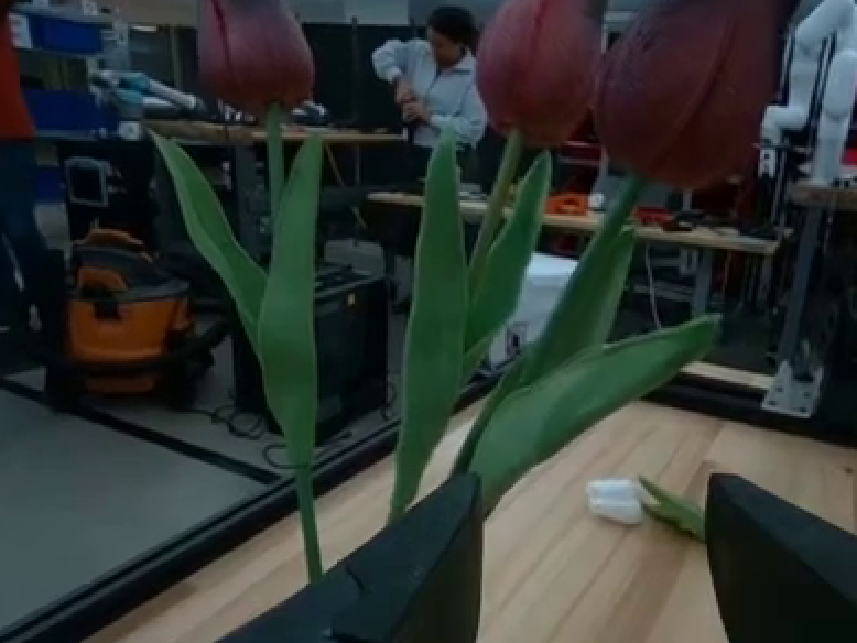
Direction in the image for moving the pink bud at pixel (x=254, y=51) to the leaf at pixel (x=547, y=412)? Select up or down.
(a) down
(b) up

(a) down

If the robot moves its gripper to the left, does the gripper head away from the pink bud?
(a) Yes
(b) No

(b) No

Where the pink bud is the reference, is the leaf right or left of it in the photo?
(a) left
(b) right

(b) right

